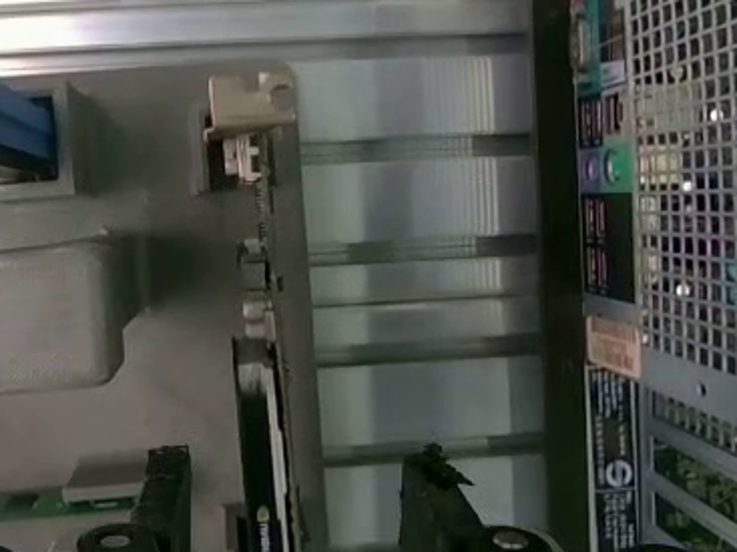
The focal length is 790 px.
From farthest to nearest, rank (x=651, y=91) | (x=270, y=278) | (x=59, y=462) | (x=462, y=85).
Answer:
(x=462, y=85) > (x=59, y=462) > (x=651, y=91) > (x=270, y=278)

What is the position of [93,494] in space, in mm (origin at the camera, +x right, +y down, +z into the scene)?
(-96, 77, 272)

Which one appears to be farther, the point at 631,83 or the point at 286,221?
the point at 286,221

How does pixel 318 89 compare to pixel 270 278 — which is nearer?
pixel 270 278

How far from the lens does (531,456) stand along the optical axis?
32.8 centimetres

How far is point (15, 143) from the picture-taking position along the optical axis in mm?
212

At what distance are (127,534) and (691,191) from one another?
189 millimetres

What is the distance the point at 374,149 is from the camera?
0.309 metres

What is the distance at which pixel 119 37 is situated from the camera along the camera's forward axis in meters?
0.289

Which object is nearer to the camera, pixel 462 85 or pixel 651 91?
pixel 651 91

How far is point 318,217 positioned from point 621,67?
119 millimetres

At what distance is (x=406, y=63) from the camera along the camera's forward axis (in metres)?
0.307

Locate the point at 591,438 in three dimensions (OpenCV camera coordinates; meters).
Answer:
(0.083, 0.061, 0.314)

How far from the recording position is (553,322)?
0.308m

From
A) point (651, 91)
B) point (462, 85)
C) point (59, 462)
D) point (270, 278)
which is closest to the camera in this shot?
point (270, 278)

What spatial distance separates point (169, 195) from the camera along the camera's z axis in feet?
0.958

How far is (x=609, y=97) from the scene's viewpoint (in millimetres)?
276

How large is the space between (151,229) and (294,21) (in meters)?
0.097

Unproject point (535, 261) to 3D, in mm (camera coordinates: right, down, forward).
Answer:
(65, -6, 322)

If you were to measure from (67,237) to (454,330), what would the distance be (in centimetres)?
15.4

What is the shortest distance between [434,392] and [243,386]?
0.367 feet

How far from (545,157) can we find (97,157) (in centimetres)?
16.7

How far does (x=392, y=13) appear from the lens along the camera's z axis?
1.000 feet
